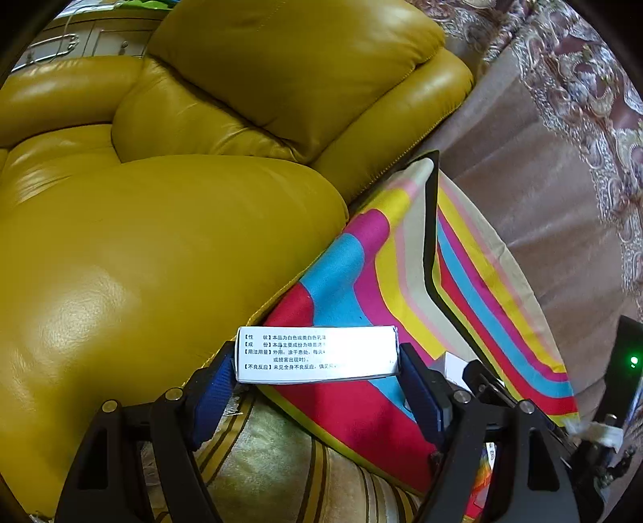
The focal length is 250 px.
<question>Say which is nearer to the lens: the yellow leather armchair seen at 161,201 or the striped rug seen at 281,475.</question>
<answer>The striped rug</answer>
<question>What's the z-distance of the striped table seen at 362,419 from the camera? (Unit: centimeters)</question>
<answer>Approximately 18.1 cm</answer>
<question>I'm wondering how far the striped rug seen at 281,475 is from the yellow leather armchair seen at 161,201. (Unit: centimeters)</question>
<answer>Approximately 19.5 cm</answer>
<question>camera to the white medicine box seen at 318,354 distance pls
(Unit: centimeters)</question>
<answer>Approximately 9.9 cm</answer>
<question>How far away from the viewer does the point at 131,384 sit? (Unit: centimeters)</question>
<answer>Approximately 9.1 cm</answer>
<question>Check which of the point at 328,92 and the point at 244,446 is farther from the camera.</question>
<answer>The point at 328,92</answer>
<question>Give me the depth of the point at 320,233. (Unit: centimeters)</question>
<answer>Approximately 27.1 cm</answer>
